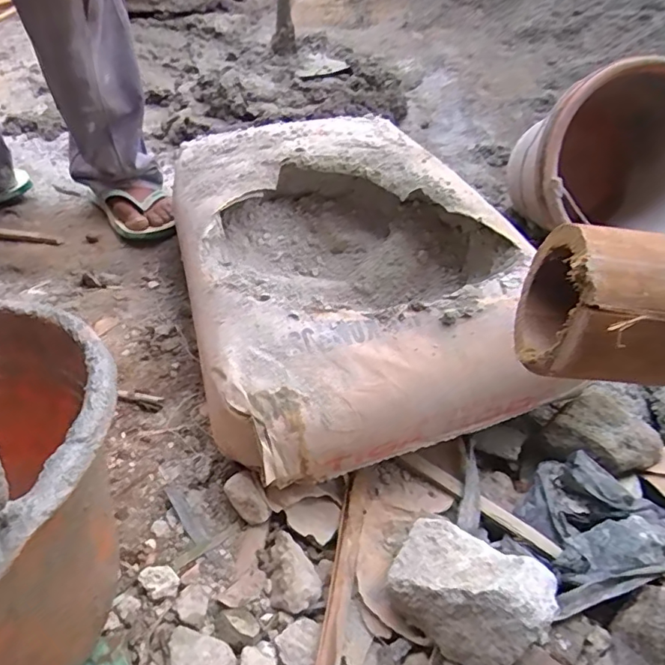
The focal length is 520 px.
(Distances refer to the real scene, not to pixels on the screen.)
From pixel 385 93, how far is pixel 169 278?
785 mm

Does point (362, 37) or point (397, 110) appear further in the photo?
point (362, 37)

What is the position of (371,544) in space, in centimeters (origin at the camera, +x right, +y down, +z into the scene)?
(3.6, 19.6, 48.0)

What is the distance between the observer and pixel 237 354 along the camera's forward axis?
0.47 meters

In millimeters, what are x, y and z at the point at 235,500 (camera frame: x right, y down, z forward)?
(-89, 154, 472)

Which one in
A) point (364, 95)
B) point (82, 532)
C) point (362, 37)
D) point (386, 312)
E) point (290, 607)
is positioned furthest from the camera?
point (362, 37)

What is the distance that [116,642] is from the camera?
1.277ft

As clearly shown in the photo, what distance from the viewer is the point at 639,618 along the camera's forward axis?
1.333 feet

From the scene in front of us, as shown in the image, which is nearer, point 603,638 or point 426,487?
point 603,638

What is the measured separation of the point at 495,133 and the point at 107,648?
3.956 feet

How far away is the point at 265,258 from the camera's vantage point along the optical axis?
716 millimetres

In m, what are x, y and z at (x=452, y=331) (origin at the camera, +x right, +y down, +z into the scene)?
(0.110, -0.001, 0.478)

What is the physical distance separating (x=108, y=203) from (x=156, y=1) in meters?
1.07

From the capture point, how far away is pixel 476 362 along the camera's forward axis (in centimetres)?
47.3

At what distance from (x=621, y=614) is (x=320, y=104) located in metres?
1.11

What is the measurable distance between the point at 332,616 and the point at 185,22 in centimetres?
175.2

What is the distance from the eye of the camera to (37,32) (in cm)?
66.8

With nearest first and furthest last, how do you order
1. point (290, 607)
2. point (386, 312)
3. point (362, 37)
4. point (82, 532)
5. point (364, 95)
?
point (82, 532) → point (290, 607) → point (386, 312) → point (364, 95) → point (362, 37)

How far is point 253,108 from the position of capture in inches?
47.29

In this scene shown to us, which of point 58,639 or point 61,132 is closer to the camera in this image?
point 58,639

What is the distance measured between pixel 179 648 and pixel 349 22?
1.81 metres

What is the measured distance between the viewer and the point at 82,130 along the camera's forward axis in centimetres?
79.3

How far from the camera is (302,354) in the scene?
1.531ft
